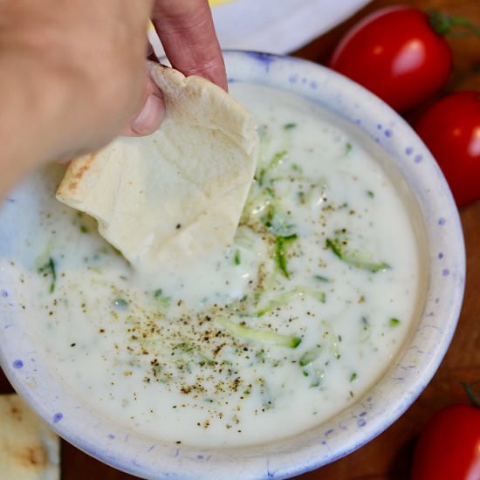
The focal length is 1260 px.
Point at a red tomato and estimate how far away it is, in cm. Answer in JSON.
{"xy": [395, 57], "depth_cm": 46.3}
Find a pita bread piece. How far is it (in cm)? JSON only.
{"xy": [170, 175], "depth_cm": 40.2}
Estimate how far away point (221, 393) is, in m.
0.384
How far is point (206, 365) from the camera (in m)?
0.388
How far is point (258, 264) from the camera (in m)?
0.403
